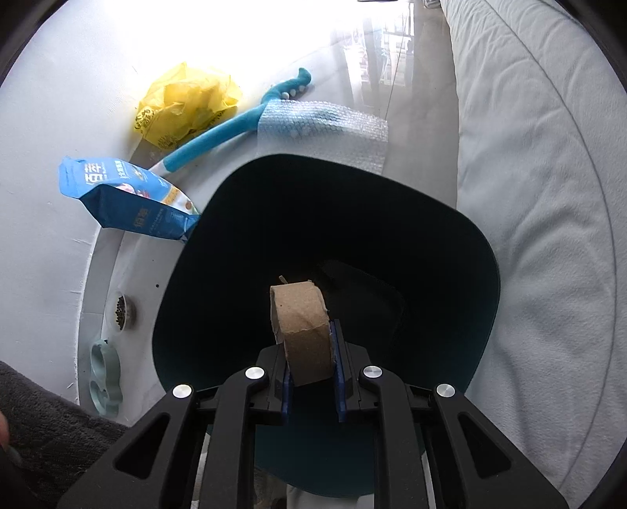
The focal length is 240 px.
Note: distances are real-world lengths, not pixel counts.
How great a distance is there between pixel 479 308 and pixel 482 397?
0.199 feet

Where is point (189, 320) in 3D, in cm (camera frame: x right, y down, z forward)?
(-11.3, 5.1, 19.3)

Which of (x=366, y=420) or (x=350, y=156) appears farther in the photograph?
(x=350, y=156)

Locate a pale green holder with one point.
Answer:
[104,372]

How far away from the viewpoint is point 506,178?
0.109m

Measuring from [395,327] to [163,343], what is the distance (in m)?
0.326

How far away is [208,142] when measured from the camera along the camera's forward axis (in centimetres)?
51.3

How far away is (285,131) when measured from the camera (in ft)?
1.587

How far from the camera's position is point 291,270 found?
35.4cm

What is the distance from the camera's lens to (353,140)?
0.462 m

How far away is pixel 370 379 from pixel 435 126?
1.878 feet

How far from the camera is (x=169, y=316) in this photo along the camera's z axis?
17.2cm

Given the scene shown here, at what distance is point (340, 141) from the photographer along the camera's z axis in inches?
18.49

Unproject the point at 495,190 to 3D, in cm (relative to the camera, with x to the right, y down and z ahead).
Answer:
(12.3, -5.0, 12.3)

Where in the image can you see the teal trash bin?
(486, 251)

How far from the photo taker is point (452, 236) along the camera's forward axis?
0.138 m

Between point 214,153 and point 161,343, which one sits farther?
point 214,153

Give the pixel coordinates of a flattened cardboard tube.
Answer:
(300, 333)

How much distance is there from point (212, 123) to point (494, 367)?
2.521ft

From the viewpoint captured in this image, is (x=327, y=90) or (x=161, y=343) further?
(x=327, y=90)
